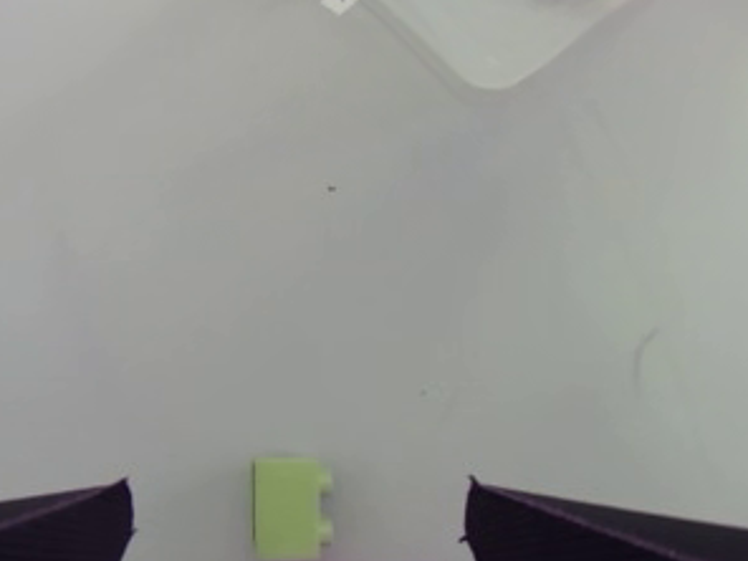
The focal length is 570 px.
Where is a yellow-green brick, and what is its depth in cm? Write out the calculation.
Pixel: (294, 506)
Edge pixels: (253, 510), (319, 510)
Size in pixels = 319 − 253 = 66 px
Physical size ≈ 1.9 cm
Distance = focal length × physical size ÷ size in pixels = 570 × 1.9 ÷ 66 = 16.4 cm
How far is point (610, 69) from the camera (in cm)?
16.1
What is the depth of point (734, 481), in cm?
13.1
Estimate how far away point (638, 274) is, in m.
0.153
